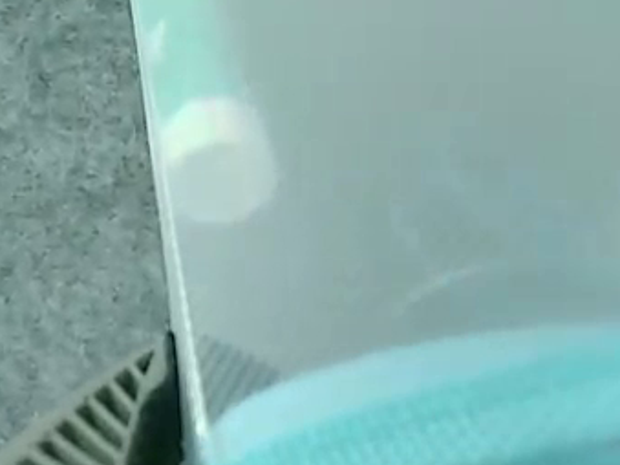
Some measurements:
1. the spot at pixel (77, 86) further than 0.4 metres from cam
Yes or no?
No
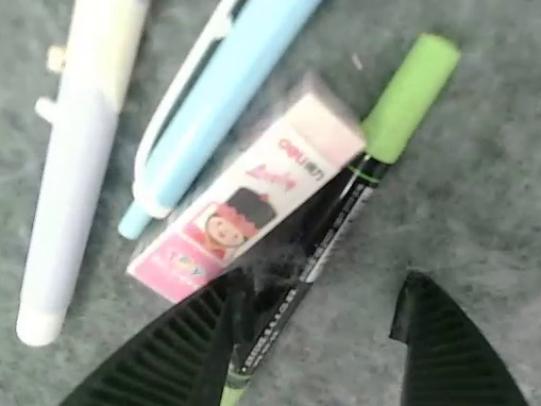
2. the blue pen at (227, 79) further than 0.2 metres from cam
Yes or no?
No
